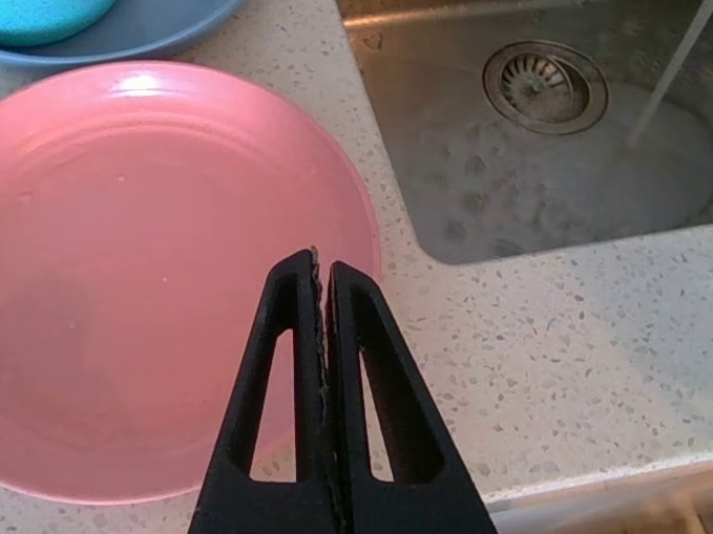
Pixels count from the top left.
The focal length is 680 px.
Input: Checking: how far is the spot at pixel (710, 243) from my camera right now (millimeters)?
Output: 344
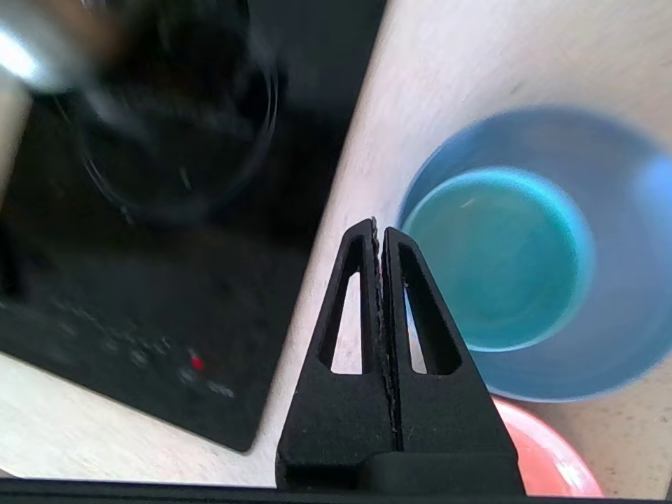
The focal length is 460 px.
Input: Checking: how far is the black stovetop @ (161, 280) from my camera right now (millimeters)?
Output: 379
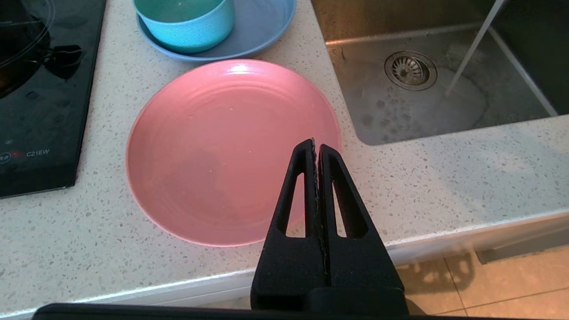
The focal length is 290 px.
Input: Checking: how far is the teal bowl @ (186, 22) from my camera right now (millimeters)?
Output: 309
